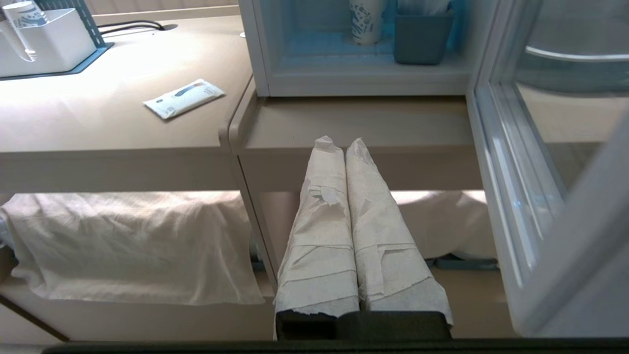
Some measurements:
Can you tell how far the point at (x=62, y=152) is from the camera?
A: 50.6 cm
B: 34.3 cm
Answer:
A
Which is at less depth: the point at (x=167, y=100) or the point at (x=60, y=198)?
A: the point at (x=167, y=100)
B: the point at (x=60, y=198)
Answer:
A
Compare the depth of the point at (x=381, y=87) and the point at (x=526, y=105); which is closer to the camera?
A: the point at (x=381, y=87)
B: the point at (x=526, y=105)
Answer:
B
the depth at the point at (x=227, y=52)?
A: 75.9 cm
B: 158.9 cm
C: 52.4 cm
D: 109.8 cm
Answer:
A
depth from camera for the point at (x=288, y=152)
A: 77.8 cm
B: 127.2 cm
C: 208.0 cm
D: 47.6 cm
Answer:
D
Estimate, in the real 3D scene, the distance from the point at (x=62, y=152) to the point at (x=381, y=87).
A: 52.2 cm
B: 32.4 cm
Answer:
A
